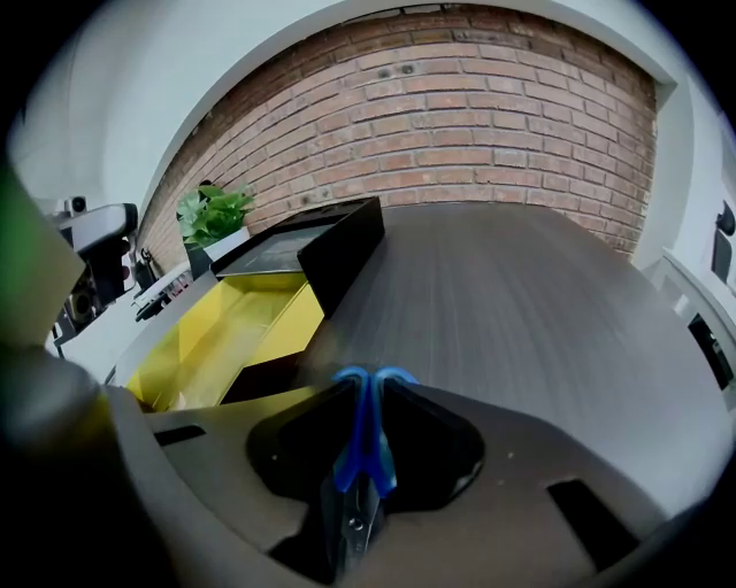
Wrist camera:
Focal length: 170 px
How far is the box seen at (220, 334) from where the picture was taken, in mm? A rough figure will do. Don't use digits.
one hundred eighty-nine millimetres
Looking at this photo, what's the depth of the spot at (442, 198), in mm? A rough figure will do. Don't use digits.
four hundred ninety-five millimetres
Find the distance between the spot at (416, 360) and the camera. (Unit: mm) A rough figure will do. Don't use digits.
one hundred thirty millimetres
